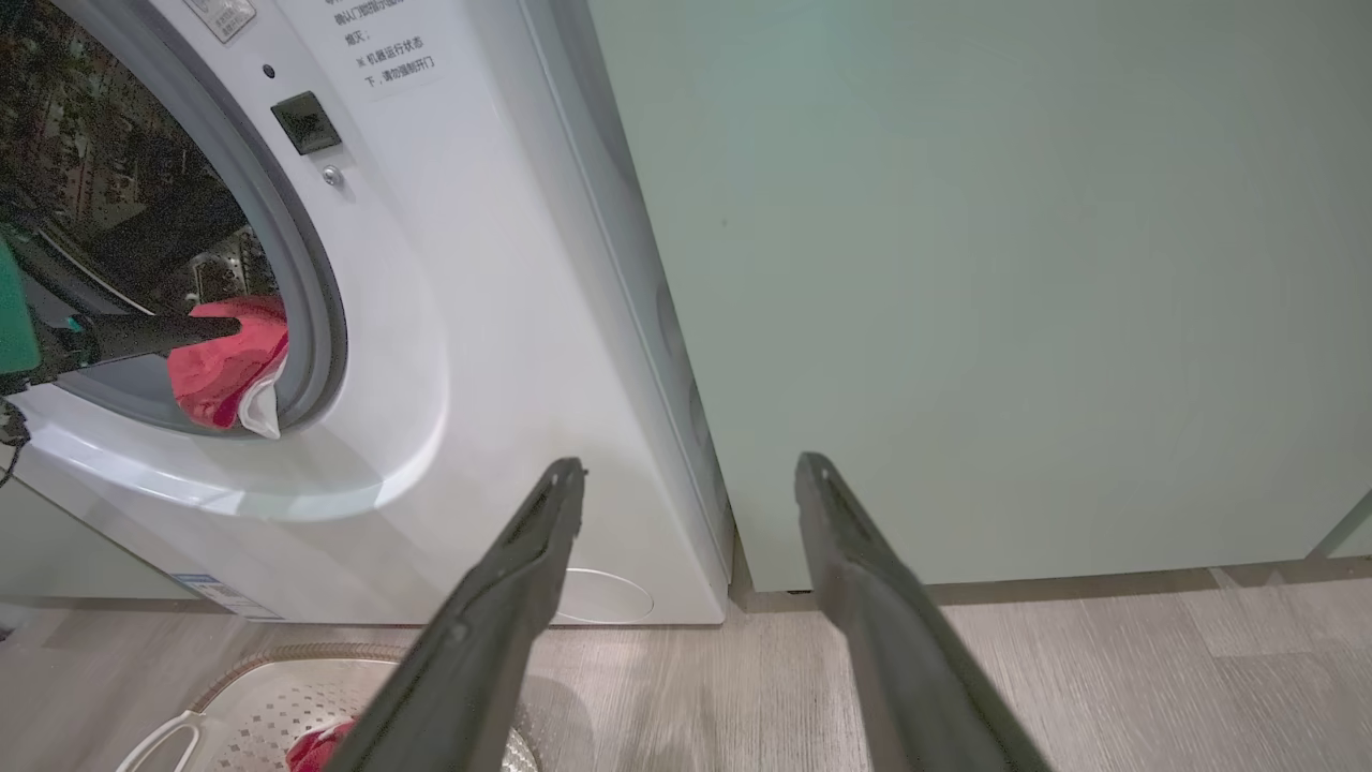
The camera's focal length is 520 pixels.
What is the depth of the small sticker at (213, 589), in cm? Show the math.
Actual size ≈ 10.3 cm
Edges: (185, 573), (266, 619)
Apparent size = √((266 - 185)² + (619 - 573)²) = 93 px
Distance from the camera = focal length · actual size / apparent size = 520 · 10.3 / 93 = 57.6 cm
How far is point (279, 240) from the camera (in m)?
0.258
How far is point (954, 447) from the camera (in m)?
0.299
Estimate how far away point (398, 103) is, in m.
0.191
